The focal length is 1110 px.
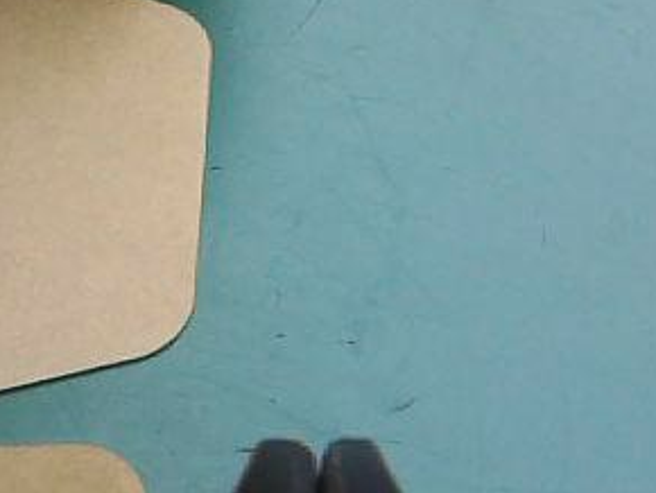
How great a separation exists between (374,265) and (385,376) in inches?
1.37

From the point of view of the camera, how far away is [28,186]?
0.323 m

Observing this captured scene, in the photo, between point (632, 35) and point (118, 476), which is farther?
point (632, 35)

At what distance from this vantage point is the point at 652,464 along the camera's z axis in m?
0.308

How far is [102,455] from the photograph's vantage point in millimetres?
287

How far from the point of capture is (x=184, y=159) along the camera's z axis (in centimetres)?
33.5

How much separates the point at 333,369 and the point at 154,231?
6.5cm

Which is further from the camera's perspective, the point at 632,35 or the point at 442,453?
the point at 632,35

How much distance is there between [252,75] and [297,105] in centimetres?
1.8

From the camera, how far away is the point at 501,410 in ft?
1.016

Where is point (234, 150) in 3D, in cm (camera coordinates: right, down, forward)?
(-2.9, -2.9, 33.9)

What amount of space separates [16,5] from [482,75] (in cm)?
15.2

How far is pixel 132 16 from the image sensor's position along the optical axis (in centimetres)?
35.8

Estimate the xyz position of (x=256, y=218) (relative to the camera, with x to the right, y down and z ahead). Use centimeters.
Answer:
(-2.1, -0.8, 32.9)

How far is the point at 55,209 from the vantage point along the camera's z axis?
12.60 inches

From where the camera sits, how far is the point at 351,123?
35.1 cm

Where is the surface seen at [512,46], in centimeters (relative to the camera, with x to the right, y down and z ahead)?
(6.2, -6.7, 37.6)

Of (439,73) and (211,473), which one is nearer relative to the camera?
(211,473)

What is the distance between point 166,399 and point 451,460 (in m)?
0.078

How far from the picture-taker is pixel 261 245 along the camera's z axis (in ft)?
1.063

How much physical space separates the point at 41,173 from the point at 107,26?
0.194ft
